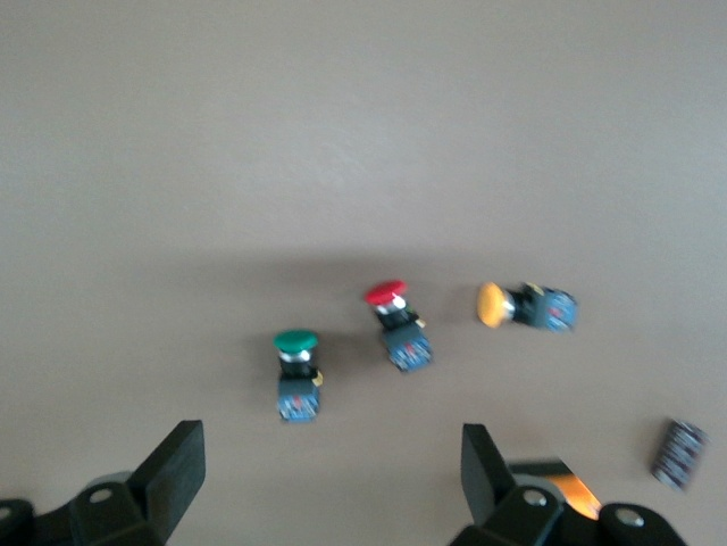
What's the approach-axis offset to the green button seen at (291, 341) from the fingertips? 22.6 centimeters
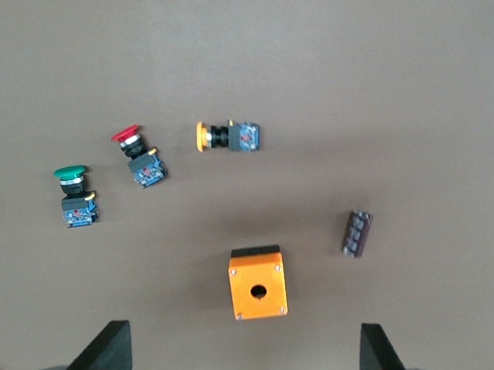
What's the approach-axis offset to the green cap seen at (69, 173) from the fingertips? 35.3 centimeters
